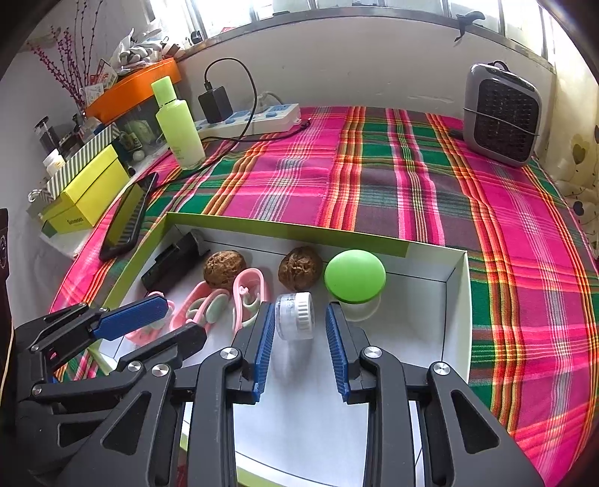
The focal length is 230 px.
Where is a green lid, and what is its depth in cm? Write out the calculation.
Location: (354, 274)
Endpoints: (328, 290), (382, 263)
Span in the image = sqrt((382 - 328)^2 + (290 - 263)^2) = 60 px
Real span: about 3.3 cm
Distance from the camera = focal length * real span / span in the image = 230 * 3.3 / 60 = 12.7 cm
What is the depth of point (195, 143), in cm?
29.4
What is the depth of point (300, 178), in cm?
23.6
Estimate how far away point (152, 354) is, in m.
0.086
